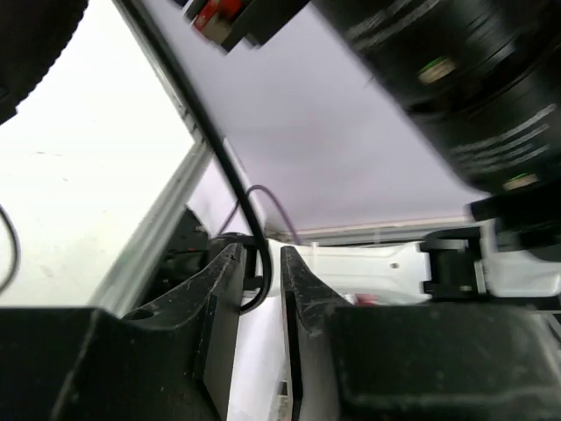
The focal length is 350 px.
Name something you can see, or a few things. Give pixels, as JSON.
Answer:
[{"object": "long thin black cord", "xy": [230, 175]}]

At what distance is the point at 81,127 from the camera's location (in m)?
0.382

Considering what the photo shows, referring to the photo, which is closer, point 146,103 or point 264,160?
point 146,103

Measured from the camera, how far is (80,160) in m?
0.376

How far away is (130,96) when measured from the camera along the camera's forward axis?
455 millimetres

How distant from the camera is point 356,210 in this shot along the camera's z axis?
0.740 metres

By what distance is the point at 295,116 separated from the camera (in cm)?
60.1

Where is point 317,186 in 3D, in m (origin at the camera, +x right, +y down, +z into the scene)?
(0.091, -0.057, 0.713)

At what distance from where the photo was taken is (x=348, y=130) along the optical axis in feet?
1.974

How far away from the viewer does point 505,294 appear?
336 millimetres

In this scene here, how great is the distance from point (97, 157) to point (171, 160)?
0.131m

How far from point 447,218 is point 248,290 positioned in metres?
0.505

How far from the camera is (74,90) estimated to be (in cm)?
37.8

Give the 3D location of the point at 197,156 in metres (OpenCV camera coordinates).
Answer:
(-0.135, -0.101, 0.610)

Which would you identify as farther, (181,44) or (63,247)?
(181,44)

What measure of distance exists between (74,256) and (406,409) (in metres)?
0.393

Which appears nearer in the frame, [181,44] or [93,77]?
[93,77]

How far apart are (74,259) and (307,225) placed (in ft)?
1.756
